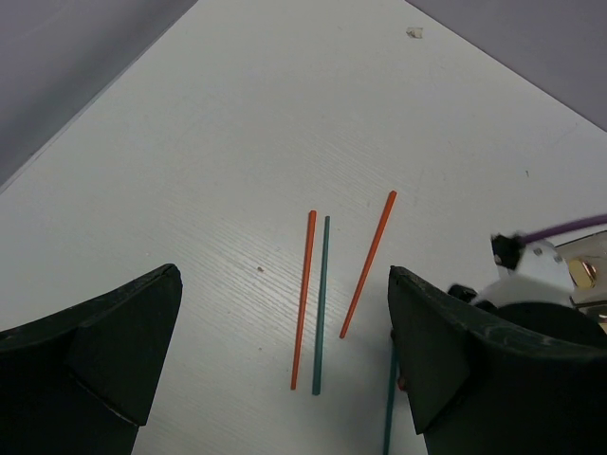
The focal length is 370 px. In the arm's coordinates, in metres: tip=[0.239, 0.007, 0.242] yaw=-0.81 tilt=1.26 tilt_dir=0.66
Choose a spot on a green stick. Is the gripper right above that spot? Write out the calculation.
Green stick: pixel (321, 303)
Spot straight below the gripper: (226, 330)
Offset right in the image ≈ 0.097 m
Offset up in the image ≈ 0.029 m
Image right, in the arm's axes = (cos(yaw), sin(yaw)) = (cos(-0.81), sin(-0.81)) = (0.689, -0.724)
Image up, in the arm's axes = (-sin(yaw), cos(yaw)) = (0.724, 0.689)
Move = offset right × image right + offset up × image up = 0.097 × (0.689, -0.724) + 0.029 × (0.724, 0.689) = (0.088, -0.050) m
Goal = tip + move = (0.239, 0.007) + (0.088, -0.050) = (0.327, -0.043) m
Distance to move = √(0.088² + (-0.050)²) = 0.101 m
Lined up (within 0.02 m)? 0.101 ≥ 0.02, so no
